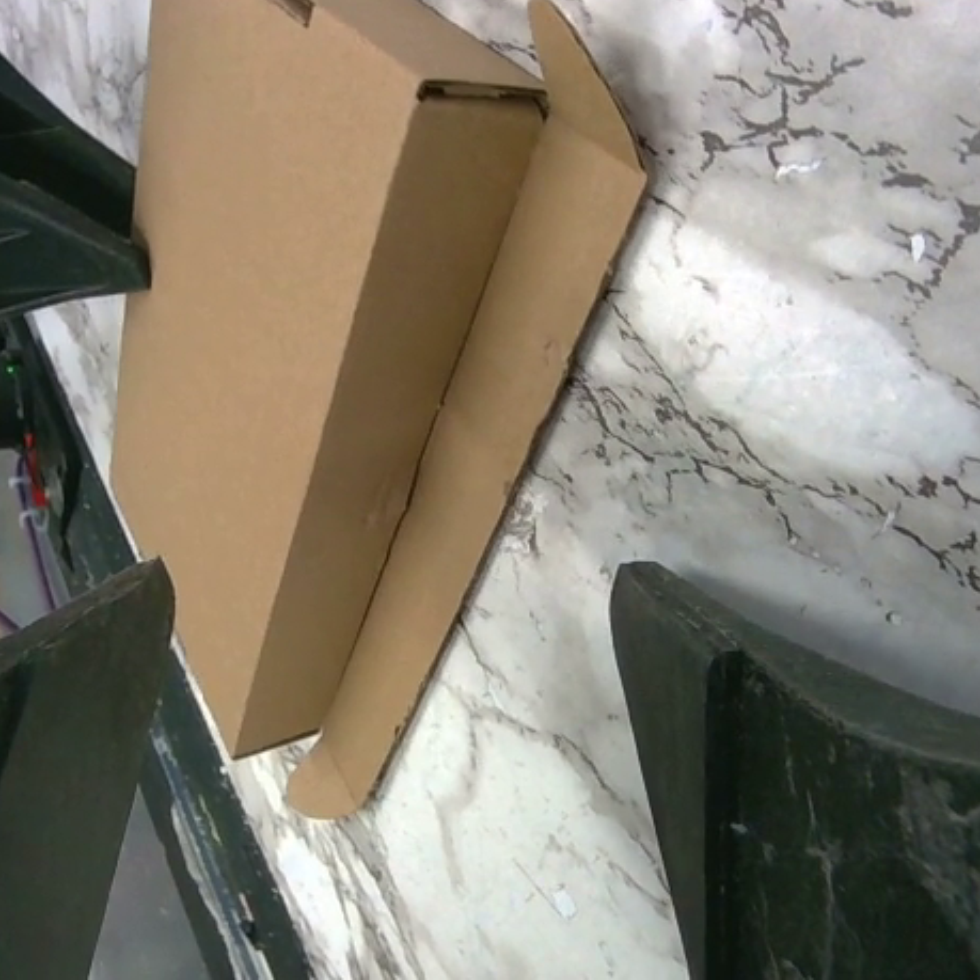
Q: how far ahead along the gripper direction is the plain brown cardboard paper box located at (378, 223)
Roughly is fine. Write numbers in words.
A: five centimetres
